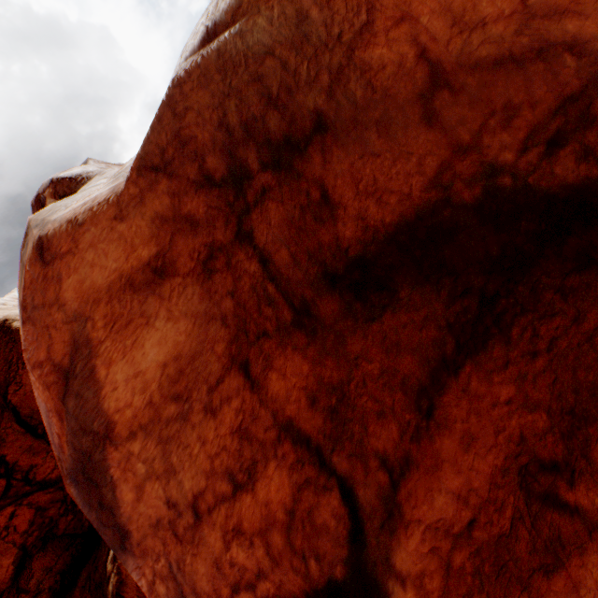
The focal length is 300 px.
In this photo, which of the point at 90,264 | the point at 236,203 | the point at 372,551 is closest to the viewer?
the point at 372,551

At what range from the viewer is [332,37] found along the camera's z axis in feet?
5.93

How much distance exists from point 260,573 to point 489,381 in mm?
2176

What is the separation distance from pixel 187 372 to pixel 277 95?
2.58 m

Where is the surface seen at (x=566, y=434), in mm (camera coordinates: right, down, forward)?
(1270, 645, 1419)

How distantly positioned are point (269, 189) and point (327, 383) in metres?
1.52

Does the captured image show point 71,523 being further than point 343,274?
Yes

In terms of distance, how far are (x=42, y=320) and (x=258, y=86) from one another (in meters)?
3.65

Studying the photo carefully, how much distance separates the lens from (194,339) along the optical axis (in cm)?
312

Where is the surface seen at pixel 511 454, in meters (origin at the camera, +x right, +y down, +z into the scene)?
(1.07, 0.78, 1.50)

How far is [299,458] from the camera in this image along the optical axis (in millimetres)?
2148

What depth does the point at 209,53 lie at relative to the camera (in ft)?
7.54

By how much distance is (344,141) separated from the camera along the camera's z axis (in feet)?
6.31

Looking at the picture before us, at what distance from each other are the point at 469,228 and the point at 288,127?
4.48 feet

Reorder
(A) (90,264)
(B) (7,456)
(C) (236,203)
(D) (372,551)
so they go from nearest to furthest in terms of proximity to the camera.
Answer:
(D) (372,551) → (C) (236,203) → (A) (90,264) → (B) (7,456)

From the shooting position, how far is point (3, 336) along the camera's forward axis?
12.9 meters

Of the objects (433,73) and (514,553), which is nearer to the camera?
(514,553)

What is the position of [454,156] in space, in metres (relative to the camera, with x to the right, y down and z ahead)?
(0.86, -0.79, 1.65)

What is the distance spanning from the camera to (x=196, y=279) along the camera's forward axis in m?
3.10

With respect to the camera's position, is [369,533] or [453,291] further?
[369,533]

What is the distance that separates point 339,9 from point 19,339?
17.2m

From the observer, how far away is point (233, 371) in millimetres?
2686

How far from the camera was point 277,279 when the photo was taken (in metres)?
2.33
